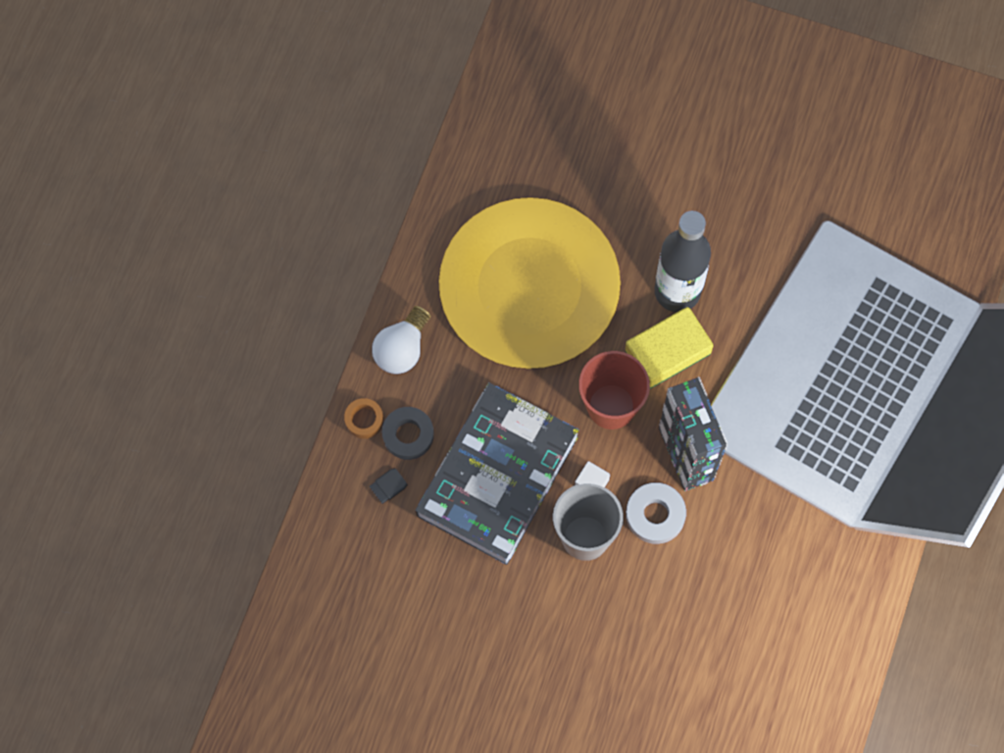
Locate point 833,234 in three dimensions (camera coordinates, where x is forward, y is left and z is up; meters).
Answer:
(2.418, -0.426, 0.182)

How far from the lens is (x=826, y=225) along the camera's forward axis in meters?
2.42

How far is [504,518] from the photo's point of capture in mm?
2291

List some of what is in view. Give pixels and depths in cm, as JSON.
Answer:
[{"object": "cup", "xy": [614, 388], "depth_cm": 237.0}]

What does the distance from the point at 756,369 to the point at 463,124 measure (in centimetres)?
50.6

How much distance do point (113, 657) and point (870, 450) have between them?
1.26 metres

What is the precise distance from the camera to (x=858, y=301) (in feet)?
7.84

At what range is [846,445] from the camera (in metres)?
2.34

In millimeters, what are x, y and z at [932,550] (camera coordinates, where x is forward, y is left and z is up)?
(2948, -674, -272)

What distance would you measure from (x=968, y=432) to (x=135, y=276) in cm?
146.1

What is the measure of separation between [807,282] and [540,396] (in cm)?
37.0

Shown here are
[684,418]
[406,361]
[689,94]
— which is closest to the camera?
[684,418]

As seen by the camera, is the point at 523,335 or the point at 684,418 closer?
the point at 684,418

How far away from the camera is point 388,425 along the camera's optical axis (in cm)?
234.5

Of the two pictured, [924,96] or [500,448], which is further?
[924,96]

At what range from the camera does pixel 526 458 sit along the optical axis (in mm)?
2313

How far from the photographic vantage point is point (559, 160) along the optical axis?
97.15 inches

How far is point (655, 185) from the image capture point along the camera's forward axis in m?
2.46
